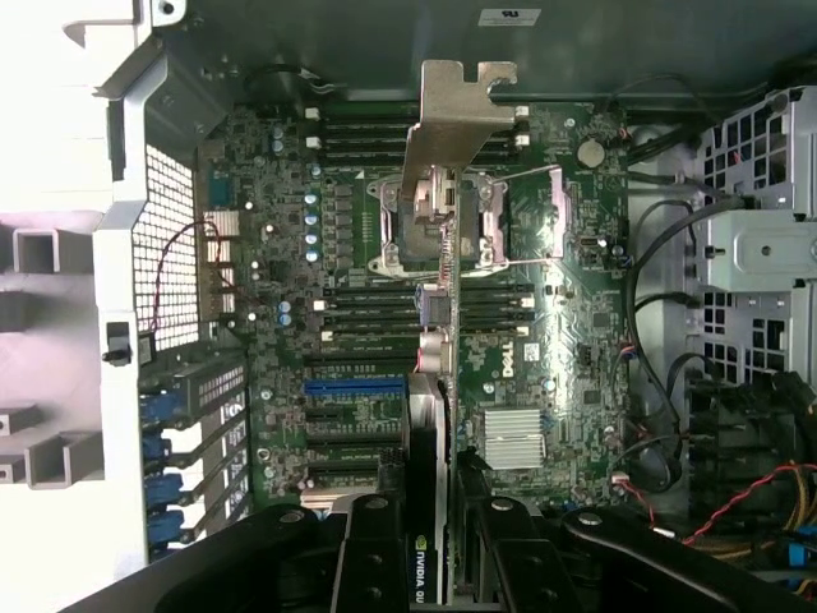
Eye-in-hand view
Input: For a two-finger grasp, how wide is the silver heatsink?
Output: 4.4 cm.
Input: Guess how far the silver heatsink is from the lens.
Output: 37.3 cm.
